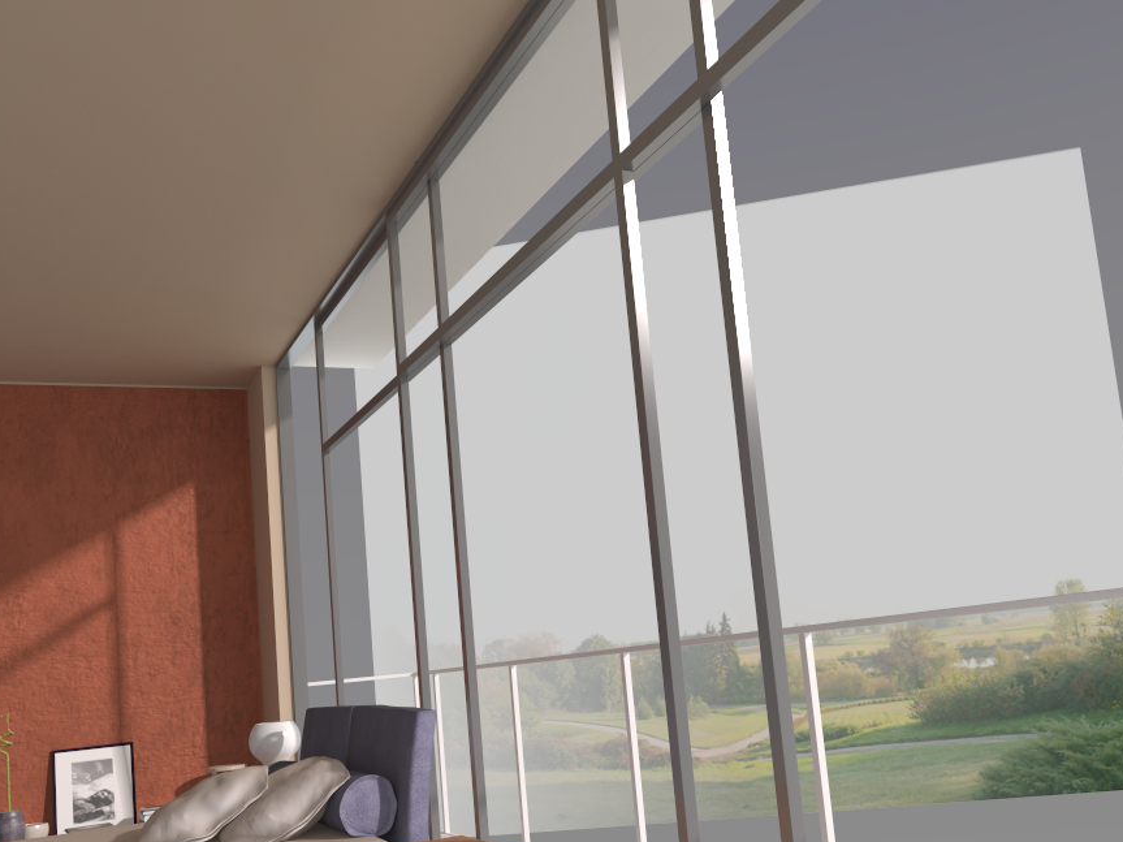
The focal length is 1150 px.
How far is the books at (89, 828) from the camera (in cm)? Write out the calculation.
Edges: (64, 831), (111, 824)
True span ≈ 28.2 cm
Span in the image = √((111 - 64)² + (831 - 824)²) = 48 px
Distance from the camera = focal length × true span / span in the image = 1150 × 28.2 / 48 = 675.6 cm
